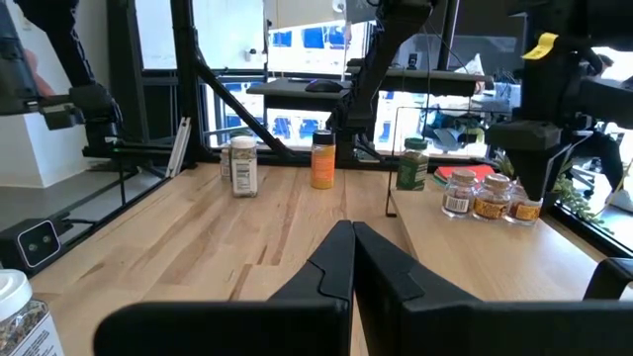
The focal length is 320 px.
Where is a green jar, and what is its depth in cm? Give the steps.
Location: (413, 157)
Opposite edges: (400, 162), (427, 166)
Apparent size = √((427 − 400)² + (166 − 162)²) = 27 px
Real size ≈ 5.2 cm
Distance from the camera = focal length × real size / apparent size = 320 × 5.2 / 27 = 61.6 cm
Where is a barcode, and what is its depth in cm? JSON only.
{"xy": [456, 204], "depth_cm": 43.3}
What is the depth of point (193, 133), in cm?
75.4
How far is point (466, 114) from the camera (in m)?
2.831
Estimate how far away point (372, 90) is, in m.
0.648
